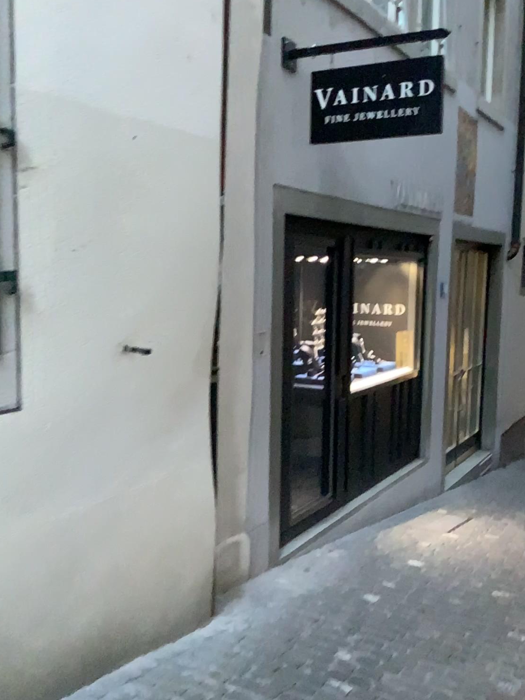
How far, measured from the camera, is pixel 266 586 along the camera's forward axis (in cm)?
423

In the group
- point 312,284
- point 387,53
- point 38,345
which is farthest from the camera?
point 312,284

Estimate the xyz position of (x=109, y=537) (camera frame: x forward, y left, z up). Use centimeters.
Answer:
(285, 57, -70)

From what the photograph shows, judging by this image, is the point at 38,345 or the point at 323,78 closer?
the point at 38,345

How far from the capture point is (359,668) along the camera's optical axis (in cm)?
319

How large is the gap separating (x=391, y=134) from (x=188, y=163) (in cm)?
146

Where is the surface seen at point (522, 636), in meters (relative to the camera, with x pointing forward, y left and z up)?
(3.79, -1.31, -1.45)

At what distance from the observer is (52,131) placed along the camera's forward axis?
2451mm

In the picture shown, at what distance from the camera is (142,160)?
2830 mm

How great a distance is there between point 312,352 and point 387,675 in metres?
2.21

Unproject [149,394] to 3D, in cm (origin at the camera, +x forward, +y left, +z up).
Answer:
(298, 44, -18)

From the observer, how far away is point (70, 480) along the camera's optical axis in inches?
104

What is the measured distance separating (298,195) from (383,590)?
2.34m

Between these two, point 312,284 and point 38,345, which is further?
point 312,284

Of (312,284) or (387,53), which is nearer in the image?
(387,53)

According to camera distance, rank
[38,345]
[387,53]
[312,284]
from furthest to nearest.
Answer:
[312,284]
[387,53]
[38,345]

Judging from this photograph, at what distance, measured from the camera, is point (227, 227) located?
149 inches

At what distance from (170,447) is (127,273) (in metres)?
0.77

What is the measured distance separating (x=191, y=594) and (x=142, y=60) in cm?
223

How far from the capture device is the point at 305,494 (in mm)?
4982

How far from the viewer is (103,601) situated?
2.85 metres

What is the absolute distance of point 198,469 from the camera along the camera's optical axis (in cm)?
336

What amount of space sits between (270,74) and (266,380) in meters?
1.69
